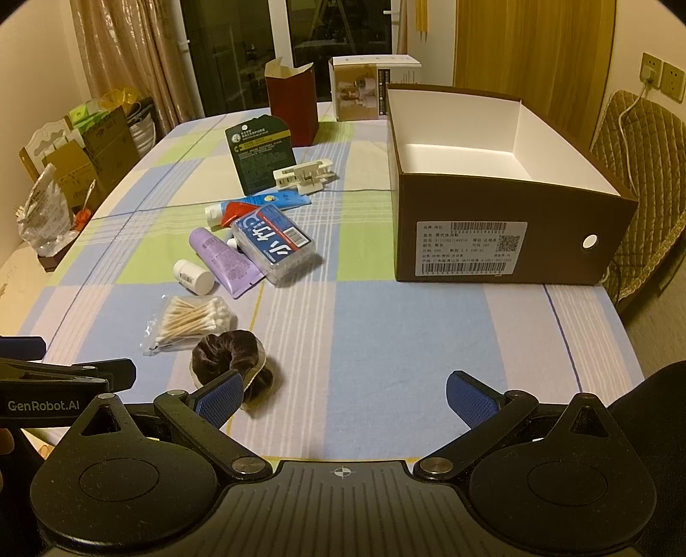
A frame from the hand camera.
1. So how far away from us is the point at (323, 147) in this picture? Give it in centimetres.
53.1 centimetres or so.
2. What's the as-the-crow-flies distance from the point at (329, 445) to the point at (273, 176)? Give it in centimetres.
Somewhere around 37.7 centimetres.
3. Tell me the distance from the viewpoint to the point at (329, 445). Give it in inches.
8.4 inches.
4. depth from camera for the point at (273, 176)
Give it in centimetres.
Somewhere near 44.3 centimetres.
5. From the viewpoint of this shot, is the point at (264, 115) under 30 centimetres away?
No.
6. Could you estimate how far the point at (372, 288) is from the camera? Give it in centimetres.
30.8 centimetres from the camera.
